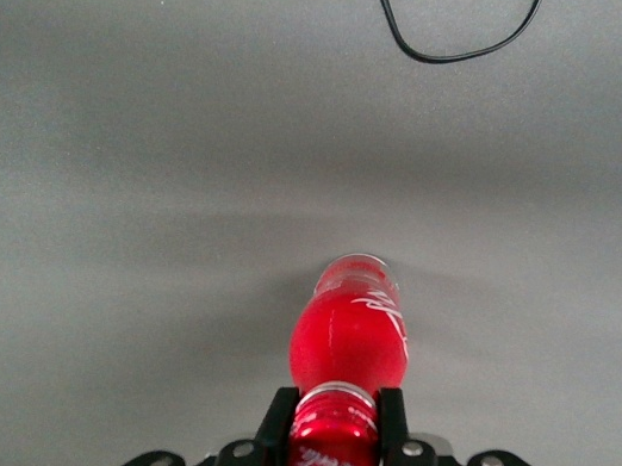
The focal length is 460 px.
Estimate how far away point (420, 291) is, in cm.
30.0
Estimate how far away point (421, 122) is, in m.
0.28
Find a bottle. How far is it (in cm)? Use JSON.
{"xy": [349, 334], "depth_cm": 16.7}
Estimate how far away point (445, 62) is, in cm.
27.7
